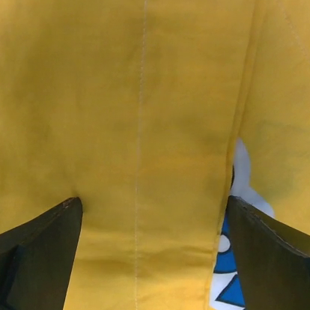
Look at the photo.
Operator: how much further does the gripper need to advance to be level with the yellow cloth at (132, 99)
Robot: 0.9 inches
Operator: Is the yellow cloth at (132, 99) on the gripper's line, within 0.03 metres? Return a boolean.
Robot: False
